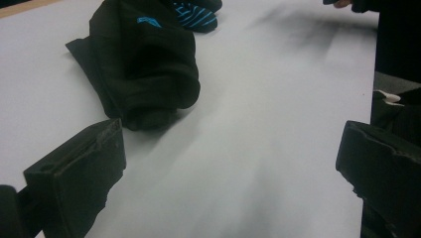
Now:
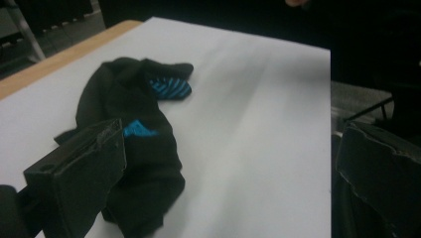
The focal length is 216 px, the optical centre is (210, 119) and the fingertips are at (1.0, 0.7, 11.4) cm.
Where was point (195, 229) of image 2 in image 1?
[204, 144]
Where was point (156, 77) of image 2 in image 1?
[180, 2]
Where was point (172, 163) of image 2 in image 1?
[188, 63]
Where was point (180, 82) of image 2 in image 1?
[205, 11]
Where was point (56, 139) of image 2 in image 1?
[67, 45]
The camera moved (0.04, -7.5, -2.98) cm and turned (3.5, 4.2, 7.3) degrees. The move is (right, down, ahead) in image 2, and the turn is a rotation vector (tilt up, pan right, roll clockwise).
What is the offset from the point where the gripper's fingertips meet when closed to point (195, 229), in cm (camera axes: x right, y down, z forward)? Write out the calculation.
In image 1: (204, 144)
Lens distortion: small
Without the rotation = (204, 144) rotated by (-3.5, -4.2, -7.3) degrees = (192, 159)
Disparity in y = 159 - 229 = -70 px
Pixels from centre = 159 - 119 = 40 px
Depth = (focal length · move down - pixels from centre · move ahead) / disparity = (216 · (-7.5) - 40 · (-2.98)) / (-70) = (-1620 - (-119.2)) / (-70) = -1500.8 / (-70) = 21.4 cm
Right of the camera = (x - centre x) · depth / focal length = (195 - 210) · 21.4 / 216 = -1.5 cm
Down from the camera = (y - centre y) · depth / focal length = (229 - 119) · 21.4 / 216 = 10.9 cm
From the fingertips = (right, down, depth) - fingertips = (-1.5, 10.9, 21.4) - (1.0, 0.7, 11.4) = (-2.5, 10.2, 10.0) cm
Between the fingers? no
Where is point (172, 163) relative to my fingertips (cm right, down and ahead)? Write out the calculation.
In image 1: (188, 63)
Lens distortion: small
Without the rotation = (188, 63) rotated by (-3.5, -4.2, -7.3) degrees = (166, 81)
Disparity in y = 81 - 163 = -82 px
Pixels from centre = 81 - 119 = -38 px
Depth = (focal length · move down - pixels from centre · move ahead) / disparity = (216 · (-7.5) - (-38) · (-2.98)) / (-82) = (-1620 - 113.24) / (-82) = -1733.24 / (-82) = 21.1 cm
Right of the camera = (x - centre x) · depth / focal length = (172 - 210) · 21.1 / 216 = -3.7 cm
Down from the camera = (y - centre y) · depth / focal length = (163 - 119) · 21.1 / 216 = 4.3 cm
From the fingertips = (right, down, depth) - fingertips = (-3.7, 4.3, 21.1) - (1.0, 0.7, 11.4) = (-4.7, 3.6, 9.7) cm
Between the fingers? no
